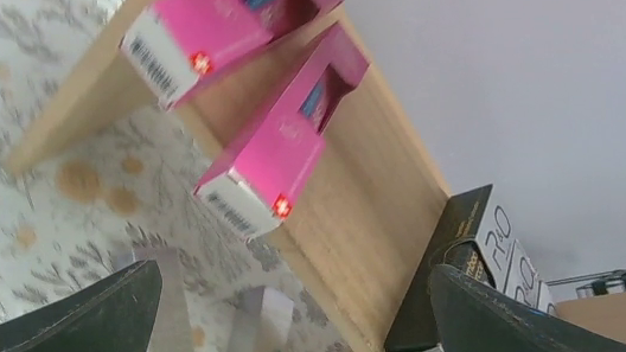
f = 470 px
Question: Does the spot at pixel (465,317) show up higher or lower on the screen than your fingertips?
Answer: lower

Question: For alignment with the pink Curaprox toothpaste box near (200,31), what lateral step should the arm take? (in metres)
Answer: left by 0.042

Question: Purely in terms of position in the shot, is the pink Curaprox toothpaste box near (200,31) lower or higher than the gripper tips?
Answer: higher

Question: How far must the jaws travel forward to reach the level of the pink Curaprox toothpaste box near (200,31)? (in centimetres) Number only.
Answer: 11.2

